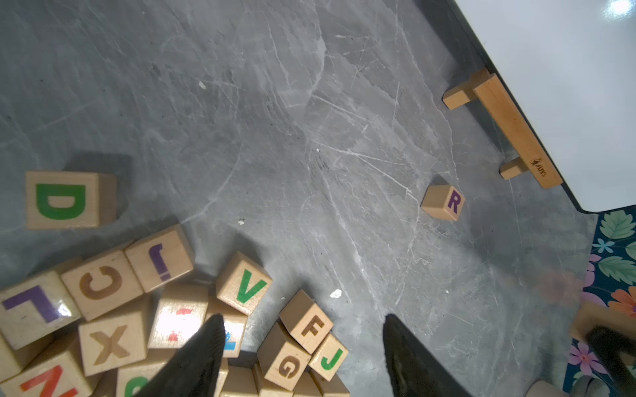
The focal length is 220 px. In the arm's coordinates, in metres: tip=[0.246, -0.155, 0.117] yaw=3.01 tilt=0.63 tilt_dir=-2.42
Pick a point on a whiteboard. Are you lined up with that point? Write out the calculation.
Whiteboard: at (559, 47)
Where the gripper would land if it went straight down: (263, 272)
Offset right in the image ≈ 0.275 m
Offset up in the image ≈ 0.188 m
Image right, in the arm's axes = (cos(yaw), sin(yaw)) = (cos(3.01), sin(3.01)) = (-0.991, 0.131)
Image up, in the arm's axes = (-sin(yaw), cos(yaw)) = (-0.131, -0.991)
Move = offset right × image right + offset up × image up = 0.275 × (-0.991, 0.131) + 0.188 × (-0.131, -0.991) = (-0.297, -0.150) m
Goal = tip + move = (0.246, -0.155) + (-0.297, -0.150) = (-0.051, -0.305) m
Distance to move = √((-0.297)² + (-0.150)²) = 0.333 m
Lined up (within 0.02 m)? 0.333 ≥ 0.02, so no
